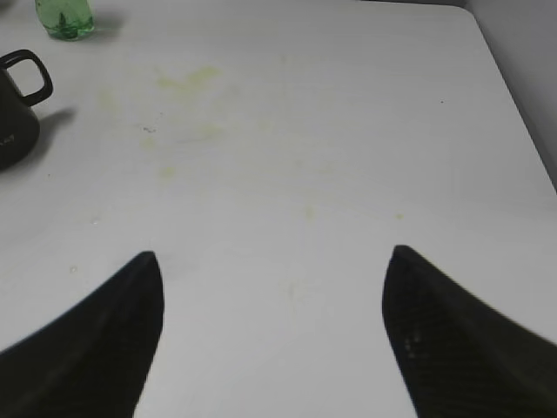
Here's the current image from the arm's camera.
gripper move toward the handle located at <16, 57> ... Left: 227mm / up: 25mm / forward: 307mm
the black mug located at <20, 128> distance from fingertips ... 368mm
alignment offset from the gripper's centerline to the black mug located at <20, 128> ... Left: 227mm / down: 35mm
